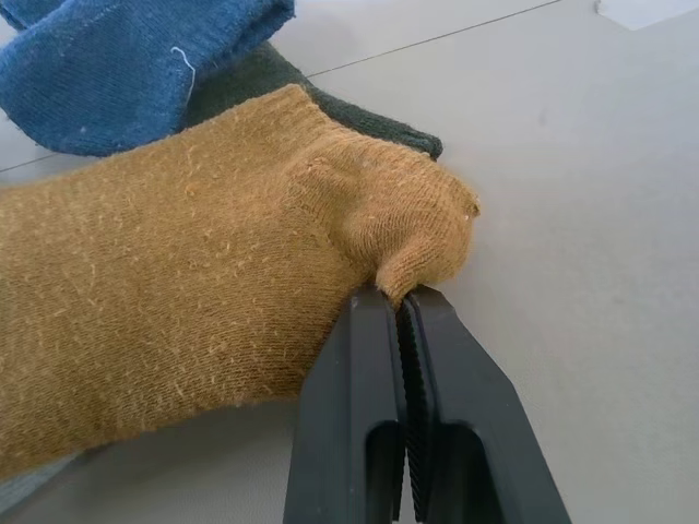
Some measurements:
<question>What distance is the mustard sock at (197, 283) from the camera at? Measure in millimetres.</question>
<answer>93</answer>
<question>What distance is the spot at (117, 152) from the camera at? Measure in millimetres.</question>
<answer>137</answer>
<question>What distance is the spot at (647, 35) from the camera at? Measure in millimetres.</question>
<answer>156</answer>
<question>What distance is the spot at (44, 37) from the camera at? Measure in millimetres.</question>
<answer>126</answer>
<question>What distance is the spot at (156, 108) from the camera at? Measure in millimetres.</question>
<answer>132</answer>
